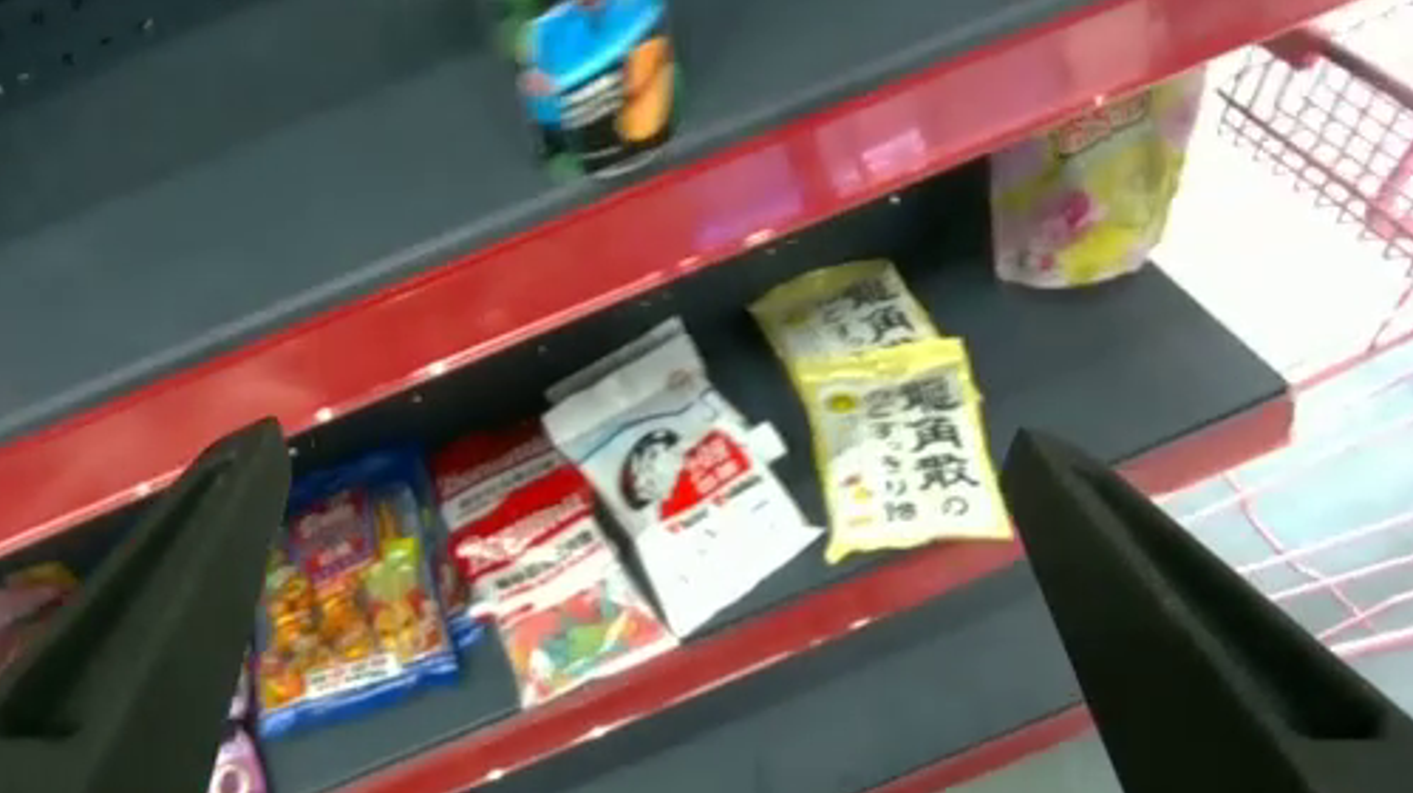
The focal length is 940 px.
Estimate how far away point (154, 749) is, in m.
0.086
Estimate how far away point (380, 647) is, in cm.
73.0
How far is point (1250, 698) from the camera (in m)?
0.082
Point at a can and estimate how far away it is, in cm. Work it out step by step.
Position in the image: (587, 26)
Opposite edges: (519, 73), (675, 73)
Span in pixels = 675 - 519 = 156 px
Real span ≈ 5.8 cm
Depth = focal length * real span / span in pixels = 940 * 5.8 / 156 = 34.9 cm
